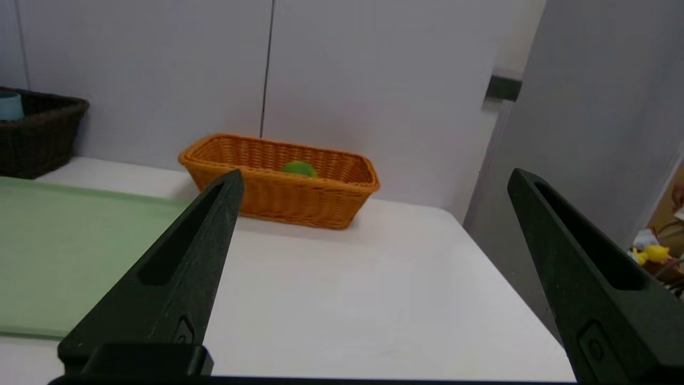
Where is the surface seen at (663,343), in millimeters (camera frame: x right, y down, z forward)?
(56, 26, 61)

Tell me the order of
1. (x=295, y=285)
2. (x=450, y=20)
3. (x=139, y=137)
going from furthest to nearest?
1. (x=139, y=137)
2. (x=450, y=20)
3. (x=295, y=285)

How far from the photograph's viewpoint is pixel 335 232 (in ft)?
1.748

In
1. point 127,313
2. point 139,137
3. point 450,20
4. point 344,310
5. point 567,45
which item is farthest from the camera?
point 567,45

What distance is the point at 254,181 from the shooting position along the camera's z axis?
483 mm

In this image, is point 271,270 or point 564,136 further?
point 564,136

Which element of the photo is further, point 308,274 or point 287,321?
point 308,274

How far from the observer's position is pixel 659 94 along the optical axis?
79.2 centimetres

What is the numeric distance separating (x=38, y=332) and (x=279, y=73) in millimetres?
490

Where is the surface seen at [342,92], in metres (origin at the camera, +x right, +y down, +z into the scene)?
(-0.004, -0.186, 0.634)

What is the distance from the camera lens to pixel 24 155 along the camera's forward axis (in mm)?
495

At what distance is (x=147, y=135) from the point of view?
25.40 inches

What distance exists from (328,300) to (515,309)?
237 mm

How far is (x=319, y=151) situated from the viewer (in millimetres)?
647

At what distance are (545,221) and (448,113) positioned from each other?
60.2cm

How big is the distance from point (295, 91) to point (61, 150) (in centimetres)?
40.7

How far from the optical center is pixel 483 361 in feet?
1.098

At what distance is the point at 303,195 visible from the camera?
502mm

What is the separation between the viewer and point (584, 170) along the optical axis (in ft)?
3.024

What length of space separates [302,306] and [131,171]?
0.442m

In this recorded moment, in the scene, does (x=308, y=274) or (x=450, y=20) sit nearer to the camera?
(x=308, y=274)

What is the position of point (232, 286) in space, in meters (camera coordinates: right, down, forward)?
(-0.121, 0.098, 0.372)

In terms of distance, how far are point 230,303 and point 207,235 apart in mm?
289
